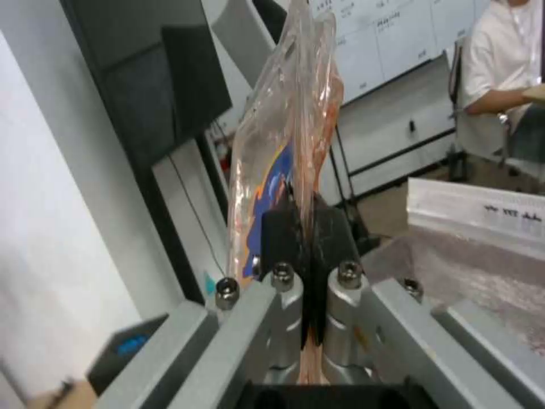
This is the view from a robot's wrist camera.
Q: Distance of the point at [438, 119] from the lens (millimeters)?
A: Maybe 2932mm.
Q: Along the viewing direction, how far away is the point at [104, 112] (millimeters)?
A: Looks like 844mm.
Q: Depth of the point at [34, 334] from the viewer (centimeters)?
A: The point at [34, 334] sits about 89.7cm away.
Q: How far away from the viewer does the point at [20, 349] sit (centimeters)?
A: I'd estimate 92.5cm.
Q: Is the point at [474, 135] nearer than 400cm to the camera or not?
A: yes
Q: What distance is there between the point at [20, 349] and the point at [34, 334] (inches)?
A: roughly 3.5in
